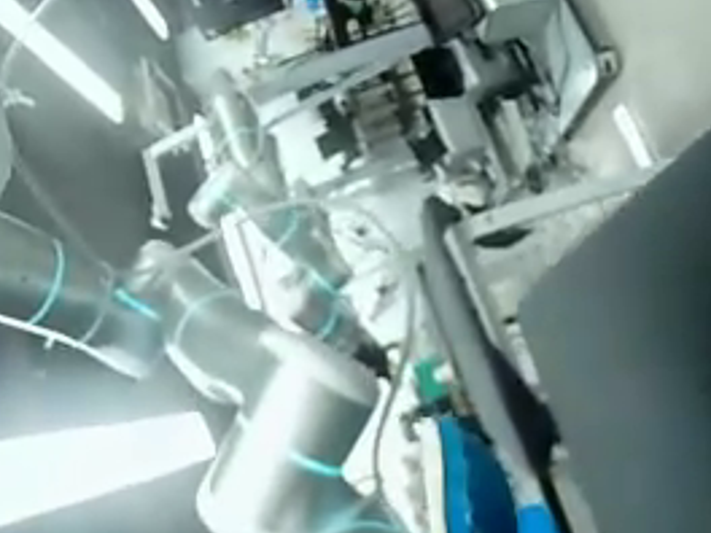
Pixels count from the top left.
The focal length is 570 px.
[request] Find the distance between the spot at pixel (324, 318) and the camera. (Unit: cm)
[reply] It's roughly 147.4 centimetres from the lens.
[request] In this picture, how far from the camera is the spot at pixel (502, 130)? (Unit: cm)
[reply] It's roughly 301.7 centimetres from the lens.
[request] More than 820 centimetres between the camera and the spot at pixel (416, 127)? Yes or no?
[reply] no
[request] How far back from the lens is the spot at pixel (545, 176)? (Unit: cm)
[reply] About 257.7 centimetres.
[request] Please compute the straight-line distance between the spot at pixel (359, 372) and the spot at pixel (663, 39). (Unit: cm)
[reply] 133.5 centimetres or so.
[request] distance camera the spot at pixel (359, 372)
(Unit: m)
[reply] It's roughly 0.449 metres from the lens.
